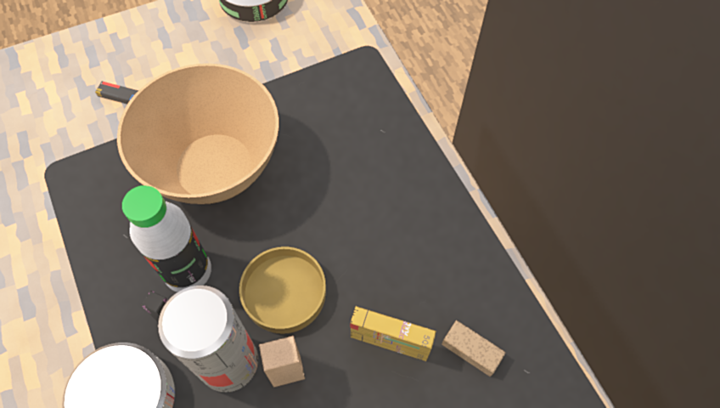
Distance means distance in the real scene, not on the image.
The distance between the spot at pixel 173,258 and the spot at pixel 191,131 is 185 mm.
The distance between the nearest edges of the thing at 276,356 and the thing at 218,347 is 10 mm.
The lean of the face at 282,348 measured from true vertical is 90 degrees.
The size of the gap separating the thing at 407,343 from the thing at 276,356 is 49 mm.
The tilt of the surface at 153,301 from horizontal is 0 degrees.
